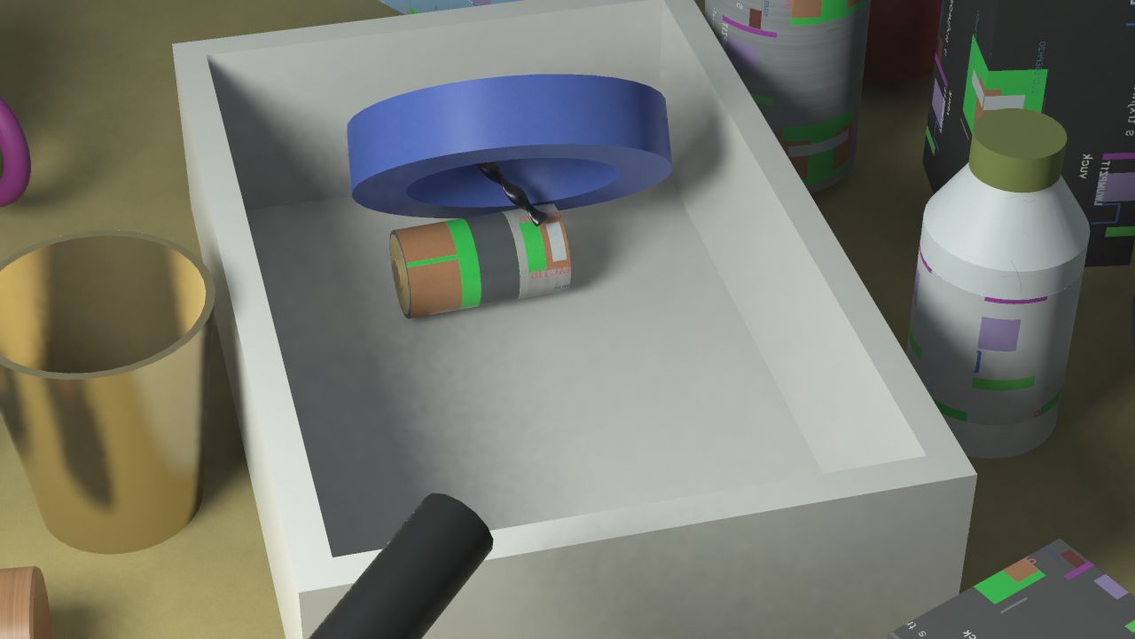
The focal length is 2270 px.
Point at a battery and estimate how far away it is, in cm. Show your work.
Location: (479, 261)
Edge pixels: (393, 275), (568, 245)
Size in pixels = √((568 − 393)² + (275 − 245)²) = 178 px
Real size ≈ 6.5 cm
Depth = focal length × real size / size in pixels = 2270 × 6.5 / 178 = 82.9 cm
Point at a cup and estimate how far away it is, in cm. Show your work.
Location: (119, 423)
Edge pixels: (107, 231), (107, 554)
Size in pixels = 554 − 231 = 323 px
Real size ≈ 10.5 cm
Depth = focal length × real size / size in pixels = 2270 × 10.5 / 323 = 73.8 cm
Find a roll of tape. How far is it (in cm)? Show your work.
Location: (508, 131)
Edge pixels: (348, 157), (667, 132)
Size in pixels = √((667 − 348)² + (157 − 132)²) = 320 px
Real size ≈ 11.1 cm
Depth = focal length × real size / size in pixels = 2270 × 11.1 / 320 = 78.7 cm
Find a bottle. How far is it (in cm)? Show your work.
Location: (999, 286)
Edge pixels: (917, 269), (1078, 296)
Size in pixels = √((1078 − 917)² + (296 − 269)²) = 163 px
Real size ≈ 5.3 cm
Depth = focal length × real size / size in pixels = 2270 × 5.3 / 163 = 73.8 cm
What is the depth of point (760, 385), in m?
0.809
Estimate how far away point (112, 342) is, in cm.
76.1
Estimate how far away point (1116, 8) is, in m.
0.801
